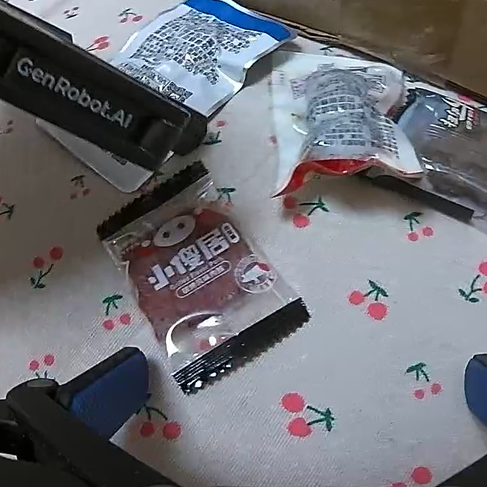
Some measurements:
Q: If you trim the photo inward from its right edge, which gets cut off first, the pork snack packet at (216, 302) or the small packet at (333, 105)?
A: The small packet
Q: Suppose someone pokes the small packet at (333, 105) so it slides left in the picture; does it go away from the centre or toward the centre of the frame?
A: Toward the centre
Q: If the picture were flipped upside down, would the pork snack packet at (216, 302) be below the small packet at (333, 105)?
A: No
